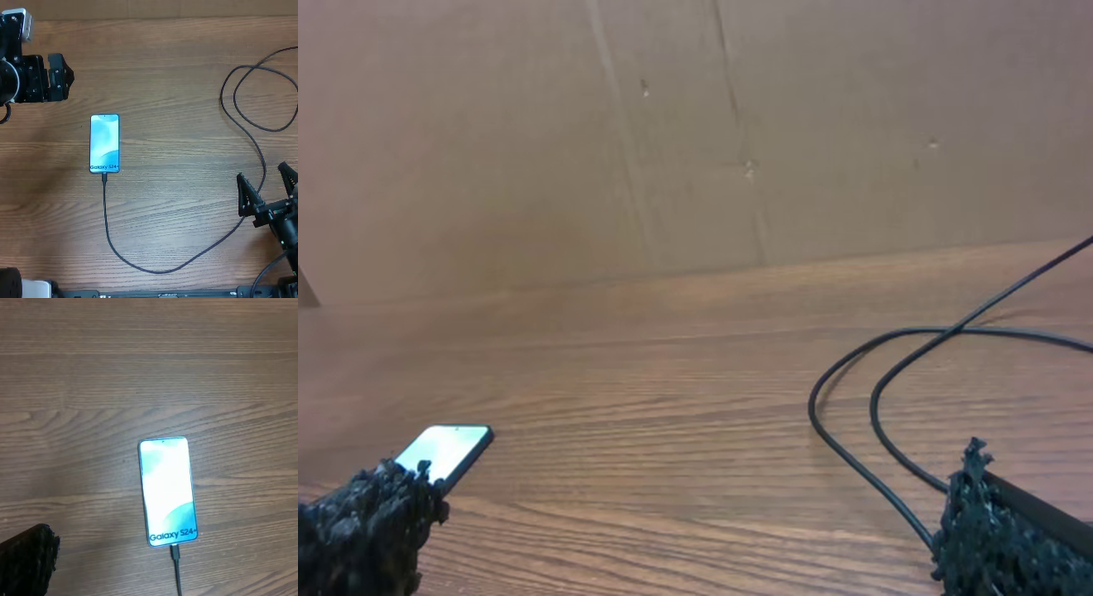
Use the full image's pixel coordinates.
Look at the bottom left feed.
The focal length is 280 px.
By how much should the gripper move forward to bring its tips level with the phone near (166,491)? About 27.5 centimeters.
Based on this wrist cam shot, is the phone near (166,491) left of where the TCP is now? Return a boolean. true
